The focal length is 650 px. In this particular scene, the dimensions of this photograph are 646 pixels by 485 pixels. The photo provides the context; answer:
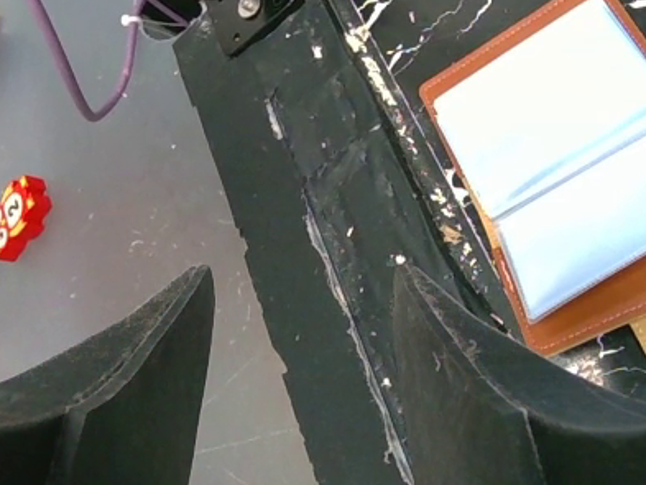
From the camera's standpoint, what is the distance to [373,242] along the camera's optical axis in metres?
0.362

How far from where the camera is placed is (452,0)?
13.83 inches

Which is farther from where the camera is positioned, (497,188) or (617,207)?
(497,188)

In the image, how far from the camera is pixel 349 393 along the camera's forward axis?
1.159 feet

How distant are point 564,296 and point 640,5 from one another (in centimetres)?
14.5

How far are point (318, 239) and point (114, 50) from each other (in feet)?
0.922

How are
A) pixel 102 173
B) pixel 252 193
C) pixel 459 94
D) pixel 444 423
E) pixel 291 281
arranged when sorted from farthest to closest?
pixel 102 173 → pixel 252 193 → pixel 291 281 → pixel 459 94 → pixel 444 423

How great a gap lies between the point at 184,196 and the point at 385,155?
0.159 meters

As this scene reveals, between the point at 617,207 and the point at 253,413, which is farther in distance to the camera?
the point at 253,413

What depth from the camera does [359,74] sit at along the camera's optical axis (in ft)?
1.261

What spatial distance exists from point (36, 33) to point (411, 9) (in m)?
0.420

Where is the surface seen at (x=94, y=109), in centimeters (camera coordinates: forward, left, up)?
(53.3, 19.3, 11.3)

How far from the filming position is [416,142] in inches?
14.00

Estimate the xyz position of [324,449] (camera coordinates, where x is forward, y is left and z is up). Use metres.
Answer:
(0.357, -0.001, -0.111)

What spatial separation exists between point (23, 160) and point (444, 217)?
1.397ft

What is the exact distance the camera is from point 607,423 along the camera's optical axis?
2.55 inches

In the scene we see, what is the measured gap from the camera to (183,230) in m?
0.447

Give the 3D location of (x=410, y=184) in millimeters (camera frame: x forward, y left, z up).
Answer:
(355, -48, 32)

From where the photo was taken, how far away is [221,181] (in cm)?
43.3

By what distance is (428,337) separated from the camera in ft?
0.350

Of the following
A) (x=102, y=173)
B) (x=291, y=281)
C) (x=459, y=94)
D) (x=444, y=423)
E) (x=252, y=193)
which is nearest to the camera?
(x=444, y=423)

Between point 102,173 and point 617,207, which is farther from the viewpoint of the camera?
point 102,173

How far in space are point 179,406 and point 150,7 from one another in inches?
18.56
